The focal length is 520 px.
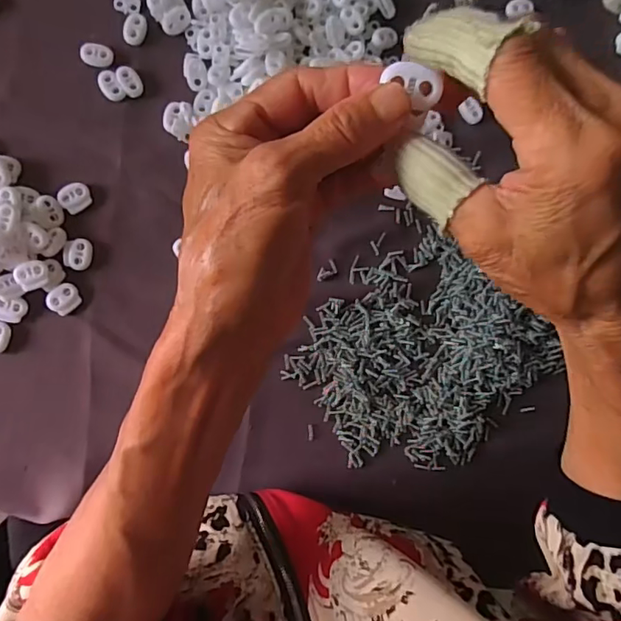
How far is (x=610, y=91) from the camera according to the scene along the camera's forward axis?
0.534 feet

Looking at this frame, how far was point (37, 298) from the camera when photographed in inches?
13.99

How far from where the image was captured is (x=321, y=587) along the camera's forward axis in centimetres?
31.1

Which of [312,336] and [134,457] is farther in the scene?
[312,336]

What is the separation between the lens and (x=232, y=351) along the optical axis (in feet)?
0.656

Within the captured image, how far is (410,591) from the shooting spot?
0.903 ft

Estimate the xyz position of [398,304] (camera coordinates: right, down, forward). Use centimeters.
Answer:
(6.7, -0.4, 40.1)

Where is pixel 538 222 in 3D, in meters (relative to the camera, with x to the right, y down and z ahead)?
(0.074, -0.029, 0.173)

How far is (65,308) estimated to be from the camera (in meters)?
0.359

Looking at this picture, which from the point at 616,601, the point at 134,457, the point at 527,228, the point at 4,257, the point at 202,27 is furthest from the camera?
the point at 202,27

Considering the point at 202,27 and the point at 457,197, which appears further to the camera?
the point at 202,27

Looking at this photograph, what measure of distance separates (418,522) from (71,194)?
1.145ft

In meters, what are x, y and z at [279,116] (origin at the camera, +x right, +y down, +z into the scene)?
(-0.012, -0.075, 0.200)

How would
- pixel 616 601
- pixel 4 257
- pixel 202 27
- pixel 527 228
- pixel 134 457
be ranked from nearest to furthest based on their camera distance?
pixel 527 228 → pixel 134 457 → pixel 616 601 → pixel 4 257 → pixel 202 27

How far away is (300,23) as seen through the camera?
1.279 ft

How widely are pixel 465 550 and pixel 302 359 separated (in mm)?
180

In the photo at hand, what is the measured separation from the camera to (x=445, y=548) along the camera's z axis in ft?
1.213

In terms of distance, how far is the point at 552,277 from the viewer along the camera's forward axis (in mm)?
185

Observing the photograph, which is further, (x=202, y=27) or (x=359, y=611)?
(x=202, y=27)

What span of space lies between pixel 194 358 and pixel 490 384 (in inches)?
11.30

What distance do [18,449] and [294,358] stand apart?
0.667 ft

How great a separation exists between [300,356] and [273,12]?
0.828 ft

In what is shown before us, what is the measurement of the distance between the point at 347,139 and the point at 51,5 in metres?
0.315
